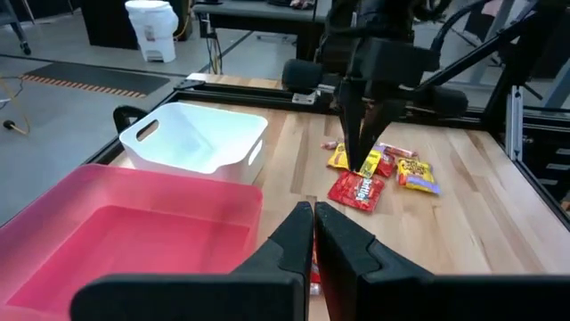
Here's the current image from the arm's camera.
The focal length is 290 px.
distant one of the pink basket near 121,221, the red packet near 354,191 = the red packet
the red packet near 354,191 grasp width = 7.1 cm
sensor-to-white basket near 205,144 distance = 53.3 cm
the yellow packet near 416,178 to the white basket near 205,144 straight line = 37.4 cm
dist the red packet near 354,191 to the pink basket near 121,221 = 34.2 cm
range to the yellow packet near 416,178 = 47.3 cm
